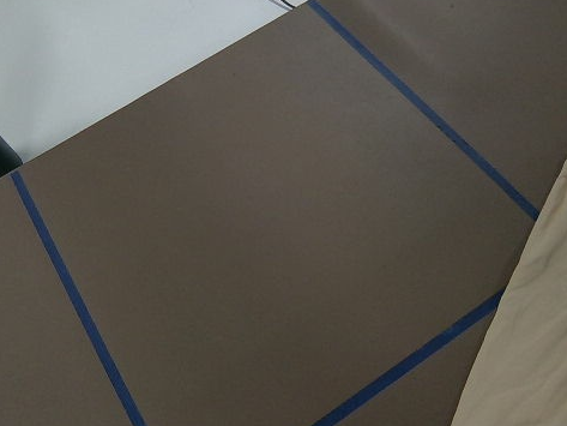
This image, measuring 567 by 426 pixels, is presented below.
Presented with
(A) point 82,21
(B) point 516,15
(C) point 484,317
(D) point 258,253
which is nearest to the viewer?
(C) point 484,317

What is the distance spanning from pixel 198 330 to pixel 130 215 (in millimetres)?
144

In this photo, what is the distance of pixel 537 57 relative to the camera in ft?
2.022

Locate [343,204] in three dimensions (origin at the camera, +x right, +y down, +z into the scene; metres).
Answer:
(0.058, -0.008, 0.553)

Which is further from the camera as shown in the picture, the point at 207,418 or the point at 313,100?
the point at 313,100

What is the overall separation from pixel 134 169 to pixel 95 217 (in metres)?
0.066

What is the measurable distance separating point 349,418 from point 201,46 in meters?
0.552

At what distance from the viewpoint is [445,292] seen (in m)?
0.507

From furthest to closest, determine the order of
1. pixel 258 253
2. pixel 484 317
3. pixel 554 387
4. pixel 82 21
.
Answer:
pixel 82 21, pixel 258 253, pixel 484 317, pixel 554 387

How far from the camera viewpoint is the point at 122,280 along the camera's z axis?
53.2 cm

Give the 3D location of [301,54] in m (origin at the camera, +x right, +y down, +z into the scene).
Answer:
(0.020, -0.181, 0.641)

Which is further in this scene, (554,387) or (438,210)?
(438,210)

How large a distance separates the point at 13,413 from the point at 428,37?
1.876 feet

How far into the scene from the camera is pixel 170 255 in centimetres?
54.1

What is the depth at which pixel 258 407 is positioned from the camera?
0.473 m

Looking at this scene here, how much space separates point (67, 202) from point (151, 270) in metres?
0.127

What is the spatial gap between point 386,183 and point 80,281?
0.316 metres

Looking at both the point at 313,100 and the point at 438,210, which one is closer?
the point at 438,210

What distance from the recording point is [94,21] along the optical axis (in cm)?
83.6

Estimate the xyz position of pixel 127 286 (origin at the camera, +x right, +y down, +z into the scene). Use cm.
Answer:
(-15.0, 7.1, 52.9)

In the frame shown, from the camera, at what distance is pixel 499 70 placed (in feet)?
2.008

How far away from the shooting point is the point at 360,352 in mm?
489

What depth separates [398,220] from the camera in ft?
1.777
